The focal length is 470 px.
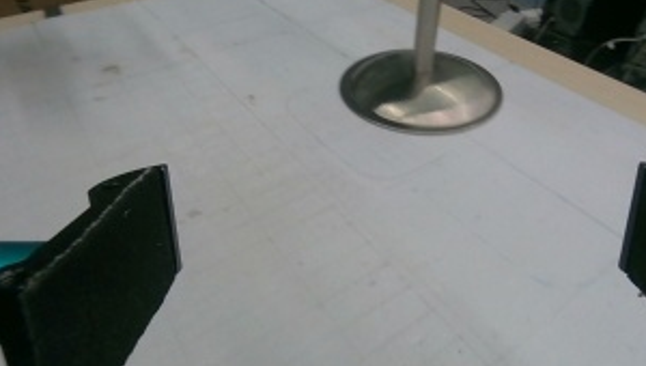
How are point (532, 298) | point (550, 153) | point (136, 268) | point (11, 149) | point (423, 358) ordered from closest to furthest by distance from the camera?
1. point (136, 268)
2. point (423, 358)
3. point (532, 298)
4. point (550, 153)
5. point (11, 149)

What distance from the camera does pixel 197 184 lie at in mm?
334

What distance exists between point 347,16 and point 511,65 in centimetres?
20.4

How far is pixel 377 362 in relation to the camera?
0.750ft

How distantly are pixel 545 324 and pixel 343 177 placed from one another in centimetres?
15.7

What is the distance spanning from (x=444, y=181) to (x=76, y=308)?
11.27 inches

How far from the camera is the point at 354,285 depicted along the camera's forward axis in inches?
10.37

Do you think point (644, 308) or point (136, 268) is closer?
point (136, 268)

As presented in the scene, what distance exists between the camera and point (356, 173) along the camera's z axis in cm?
33.5

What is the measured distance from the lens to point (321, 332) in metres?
0.243

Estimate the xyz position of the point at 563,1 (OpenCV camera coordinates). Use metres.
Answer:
(0.810, -0.613, 1.503)

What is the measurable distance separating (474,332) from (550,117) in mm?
223

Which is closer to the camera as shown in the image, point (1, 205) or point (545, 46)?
point (1, 205)

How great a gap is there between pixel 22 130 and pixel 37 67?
0.114 meters

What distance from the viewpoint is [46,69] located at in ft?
1.551

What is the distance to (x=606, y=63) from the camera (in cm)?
156.5

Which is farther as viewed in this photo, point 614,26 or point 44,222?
point 614,26

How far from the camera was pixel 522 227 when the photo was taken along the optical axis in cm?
28.9

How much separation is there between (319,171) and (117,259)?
26.6 cm

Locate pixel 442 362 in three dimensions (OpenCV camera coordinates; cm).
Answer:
(5.8, 8.7, 22.6)

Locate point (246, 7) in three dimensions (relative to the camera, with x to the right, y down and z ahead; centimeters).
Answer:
(-9.4, -21.7, 57.6)

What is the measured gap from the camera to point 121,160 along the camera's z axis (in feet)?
1.177

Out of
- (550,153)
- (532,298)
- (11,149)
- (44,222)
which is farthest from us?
(11,149)
